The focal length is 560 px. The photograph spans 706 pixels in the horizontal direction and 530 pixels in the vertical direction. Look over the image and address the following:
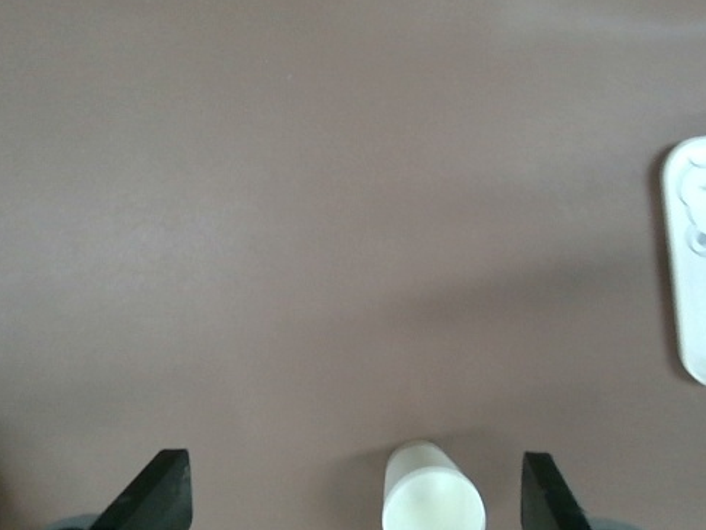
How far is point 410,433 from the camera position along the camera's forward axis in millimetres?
488

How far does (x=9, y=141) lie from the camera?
1.522ft

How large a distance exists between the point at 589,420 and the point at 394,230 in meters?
0.245

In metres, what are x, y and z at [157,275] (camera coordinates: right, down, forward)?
(-0.160, 0.009, 0.474)

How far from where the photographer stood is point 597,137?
0.475 meters

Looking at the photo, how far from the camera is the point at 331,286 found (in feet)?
1.568

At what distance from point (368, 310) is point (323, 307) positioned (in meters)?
0.038

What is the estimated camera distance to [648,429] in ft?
1.617

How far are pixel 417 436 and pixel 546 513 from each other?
381 millimetres

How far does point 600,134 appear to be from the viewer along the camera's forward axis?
1.559ft

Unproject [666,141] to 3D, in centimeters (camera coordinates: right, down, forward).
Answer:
(27.6, -10.9, 47.7)

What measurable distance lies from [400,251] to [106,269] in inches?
9.50

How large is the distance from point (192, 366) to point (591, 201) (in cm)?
37.0

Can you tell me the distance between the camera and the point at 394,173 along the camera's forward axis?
473 millimetres

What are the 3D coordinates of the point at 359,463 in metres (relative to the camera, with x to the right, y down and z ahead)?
(0.006, 0.173, 0.488)

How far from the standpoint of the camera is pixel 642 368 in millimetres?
489

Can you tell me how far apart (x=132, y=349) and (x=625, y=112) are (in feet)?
1.527

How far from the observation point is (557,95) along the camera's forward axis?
0.472 meters
